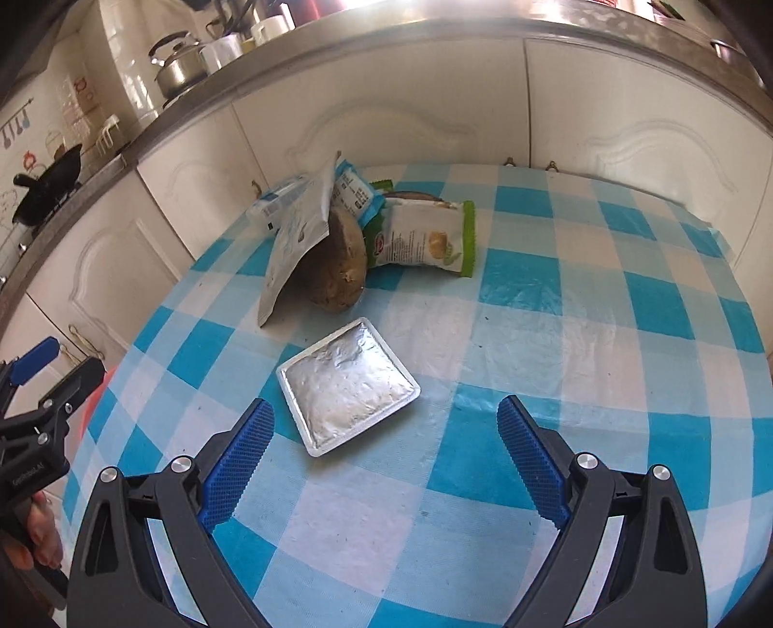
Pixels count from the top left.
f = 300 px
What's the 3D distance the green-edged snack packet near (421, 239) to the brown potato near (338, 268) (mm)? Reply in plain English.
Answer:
59 millimetres
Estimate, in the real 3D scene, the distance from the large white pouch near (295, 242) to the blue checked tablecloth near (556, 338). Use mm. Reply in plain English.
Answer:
About 170 millimetres, straight-line.
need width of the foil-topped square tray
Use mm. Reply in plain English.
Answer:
I'd say 64 millimetres.
